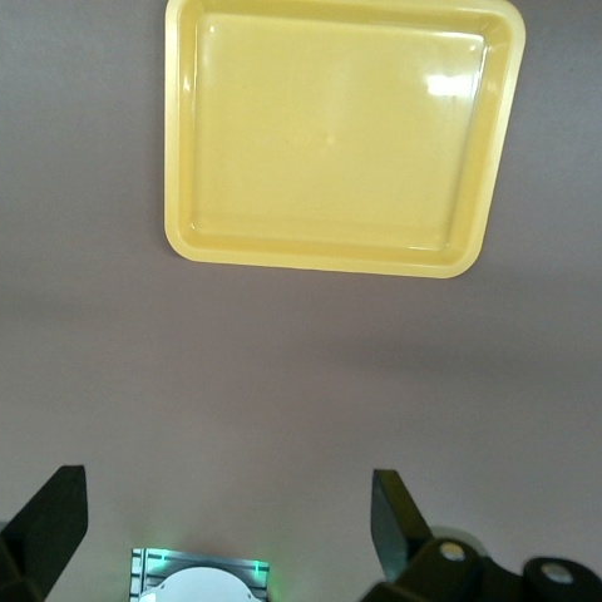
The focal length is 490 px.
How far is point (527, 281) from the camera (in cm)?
54.7
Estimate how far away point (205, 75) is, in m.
0.482
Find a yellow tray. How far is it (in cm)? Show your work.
Position in the image: (319, 256)
Opposite edges: (164, 139), (504, 139)
Size in the image = 504 - 164 = 340 px
Real size ~ 33.5 cm
Distance from the camera = focal length * real size / size in the image = 490 * 33.5 / 340 = 48.3 cm
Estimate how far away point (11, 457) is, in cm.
63.4
